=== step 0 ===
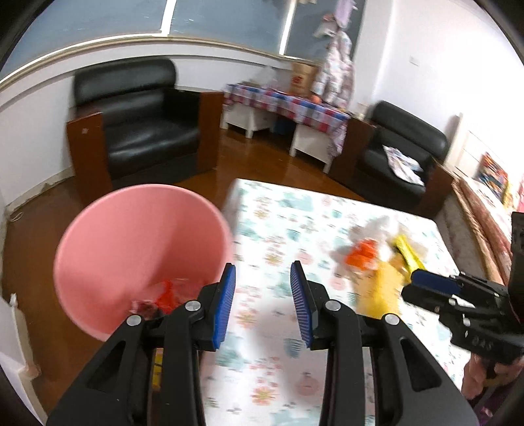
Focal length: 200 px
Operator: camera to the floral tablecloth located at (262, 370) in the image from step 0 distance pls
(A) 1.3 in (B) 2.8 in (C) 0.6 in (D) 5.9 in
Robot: (D)
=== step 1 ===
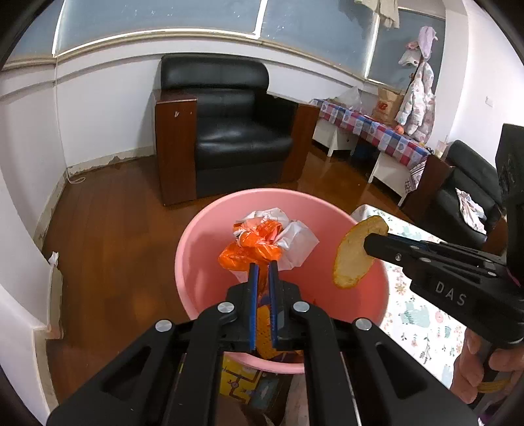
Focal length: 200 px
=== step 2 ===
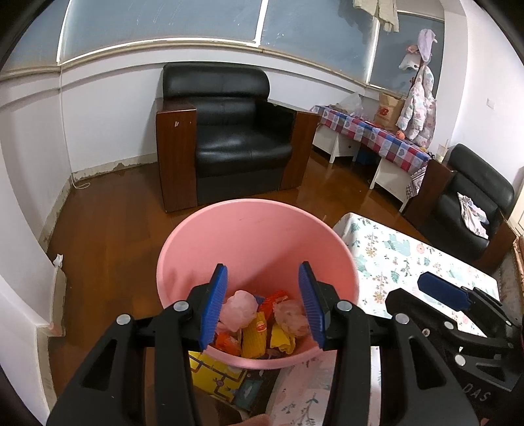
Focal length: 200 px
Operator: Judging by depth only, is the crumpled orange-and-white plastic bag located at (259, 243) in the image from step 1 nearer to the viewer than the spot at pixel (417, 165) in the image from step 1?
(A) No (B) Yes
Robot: (B)
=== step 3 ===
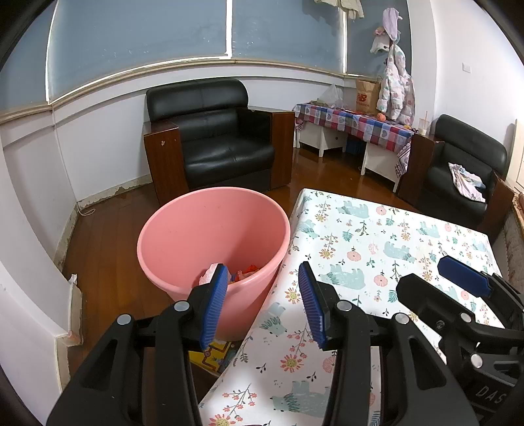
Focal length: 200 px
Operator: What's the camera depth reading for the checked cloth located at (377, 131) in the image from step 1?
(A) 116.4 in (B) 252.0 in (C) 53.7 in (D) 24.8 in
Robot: (C)
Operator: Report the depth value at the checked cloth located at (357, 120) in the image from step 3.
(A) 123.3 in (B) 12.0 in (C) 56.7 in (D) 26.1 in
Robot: (C)
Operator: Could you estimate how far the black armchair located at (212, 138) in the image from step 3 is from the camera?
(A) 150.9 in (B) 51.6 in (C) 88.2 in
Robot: (B)
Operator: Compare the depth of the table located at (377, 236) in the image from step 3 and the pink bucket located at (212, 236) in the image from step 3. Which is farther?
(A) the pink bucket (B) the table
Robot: (A)
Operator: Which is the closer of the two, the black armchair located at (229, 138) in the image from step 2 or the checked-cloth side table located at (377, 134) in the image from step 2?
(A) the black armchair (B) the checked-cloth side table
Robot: (A)
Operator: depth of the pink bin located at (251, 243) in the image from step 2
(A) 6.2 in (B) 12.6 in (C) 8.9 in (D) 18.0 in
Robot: (B)
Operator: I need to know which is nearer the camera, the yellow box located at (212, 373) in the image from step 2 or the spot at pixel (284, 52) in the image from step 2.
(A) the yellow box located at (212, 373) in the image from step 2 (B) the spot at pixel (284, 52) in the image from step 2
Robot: (A)
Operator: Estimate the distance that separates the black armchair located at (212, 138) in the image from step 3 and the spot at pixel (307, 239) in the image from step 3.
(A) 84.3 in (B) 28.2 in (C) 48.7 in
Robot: (C)
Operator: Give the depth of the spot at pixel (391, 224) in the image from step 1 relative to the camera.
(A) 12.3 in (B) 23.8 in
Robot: (A)
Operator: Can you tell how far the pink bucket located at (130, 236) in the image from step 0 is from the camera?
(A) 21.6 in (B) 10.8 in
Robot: (B)
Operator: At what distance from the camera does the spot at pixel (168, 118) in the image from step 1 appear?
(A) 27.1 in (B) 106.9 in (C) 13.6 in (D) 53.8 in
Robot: (A)
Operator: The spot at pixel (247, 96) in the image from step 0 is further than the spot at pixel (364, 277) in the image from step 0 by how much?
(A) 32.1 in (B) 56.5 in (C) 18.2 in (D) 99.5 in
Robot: (B)
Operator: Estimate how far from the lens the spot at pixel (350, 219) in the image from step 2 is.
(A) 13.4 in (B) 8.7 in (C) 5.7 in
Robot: (A)
